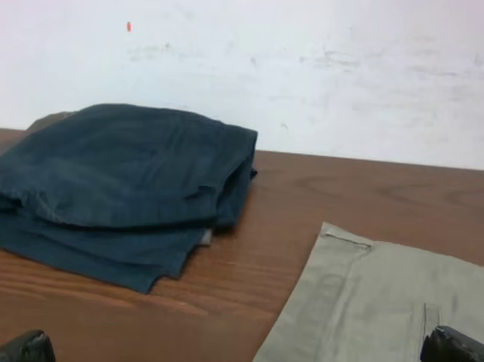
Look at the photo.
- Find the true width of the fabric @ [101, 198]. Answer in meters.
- 0.252 meters
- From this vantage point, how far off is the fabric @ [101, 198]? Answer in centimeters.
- 38.4 centimeters
